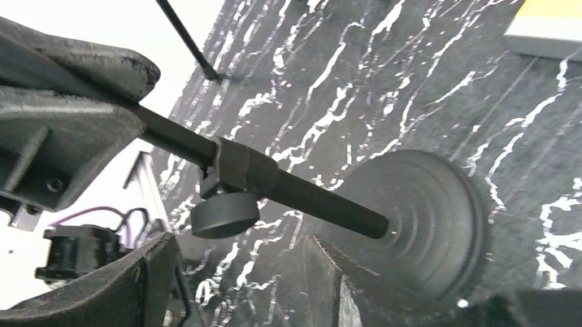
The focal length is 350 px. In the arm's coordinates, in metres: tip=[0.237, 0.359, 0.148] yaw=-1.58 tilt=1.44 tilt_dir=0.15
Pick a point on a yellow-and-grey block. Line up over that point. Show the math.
Yellow-and-grey block: at (553, 32)
Spot straight below the gripper: (238, 240)
Gap right in the image ~ 0.119 m
Gap up in the image ~ 0.099 m
Image right, in the arm's axes = (cos(yaw), sin(yaw)) = (cos(-1.58), sin(-1.58)) = (-0.009, -1.000)
Image up, in the arm's axes = (-sin(yaw), cos(yaw)) = (1.000, -0.009)
Move = gap right * image right + gap up * image up = 0.119 * (-0.009, -1.000) + 0.099 * (1.000, -0.009) = (0.098, -0.120) m
Goal = tip + move = (0.237, 0.359) + (0.098, -0.120) = (0.335, 0.239) m
Distance to move = sqrt(0.098**2 + (-0.120)**2) = 0.155 m
Lined up before the move (within 0.02 m)? 0.155 >= 0.02, so no
